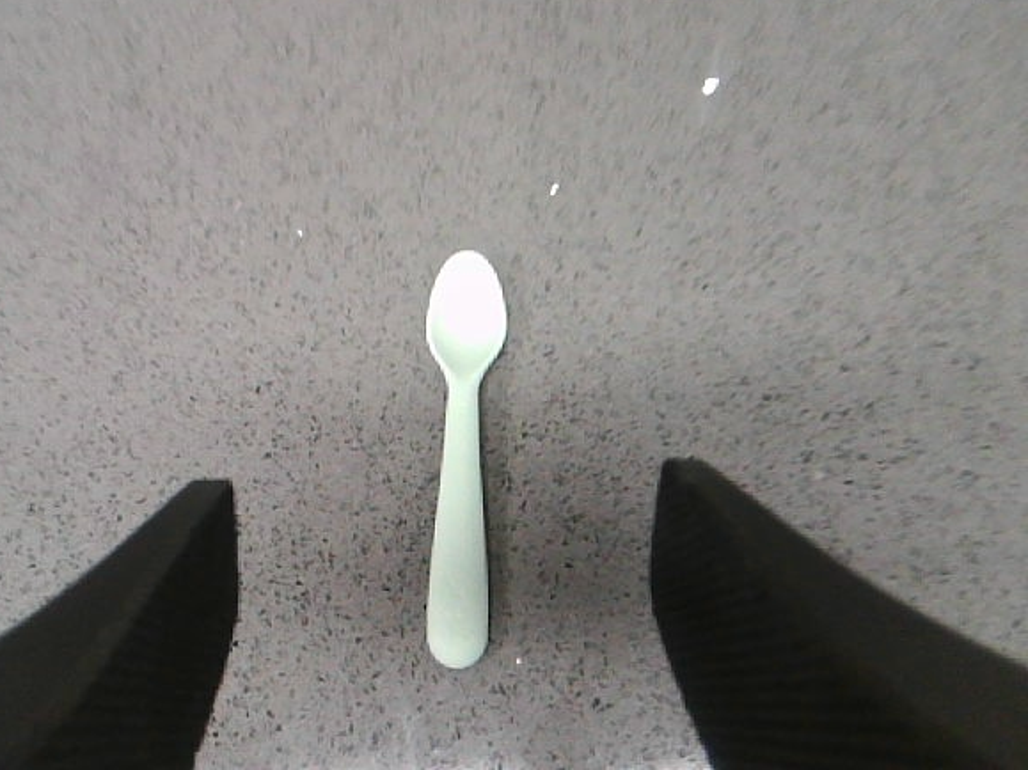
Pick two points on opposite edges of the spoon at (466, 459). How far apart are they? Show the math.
True size ≈ 16.2 cm
Edges: (466, 251), (466, 666)
Size in the image = 666 − 251 = 415 px
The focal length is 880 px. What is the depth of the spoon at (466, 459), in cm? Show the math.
Distance from the camera = focal length × true size / size in the image = 880 × 16.2 / 415 = 34.4 cm
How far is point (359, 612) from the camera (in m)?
0.335
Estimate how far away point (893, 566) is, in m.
0.318
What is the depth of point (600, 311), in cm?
36.9
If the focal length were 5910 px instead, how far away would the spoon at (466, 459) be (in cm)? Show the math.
Distance from the camera = focal length × true size / size in the image = 5910 × 16.2 / 415 = 230.7 cm
